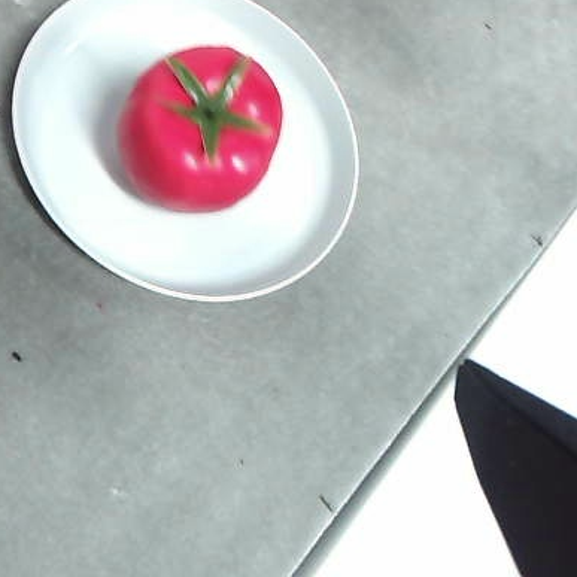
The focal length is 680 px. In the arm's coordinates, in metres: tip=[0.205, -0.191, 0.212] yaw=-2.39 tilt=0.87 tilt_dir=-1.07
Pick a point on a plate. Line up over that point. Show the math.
Plate: at (78, 87)
Spot straight below the gripper: (83, 489)
Error right in the picture ≈ -0.021 m
Error up in the picture ≈ 0.193 m
Picture right, in the arm's axes = (cos(yaw), sin(yaw)) = (cos(-2.39), sin(-2.39)) = (-0.731, -0.683)
Picture up, in the arm's axes = (-sin(yaw), cos(yaw)) = (0.683, -0.731)
Move = error right × picture right + error up × picture up = -0.021 × (-0.731, -0.683) + 0.193 × (0.683, -0.731) = (0.147, -0.127) m
New position = tip + move = (0.205, -0.191) + (0.147, -0.127) = (0.352, -0.318) m
Length of the move = √(0.147² + (-0.127)²) = 0.194 m
Lined up already (within 0.02 m)? 0.194 ≥ 0.02, so no
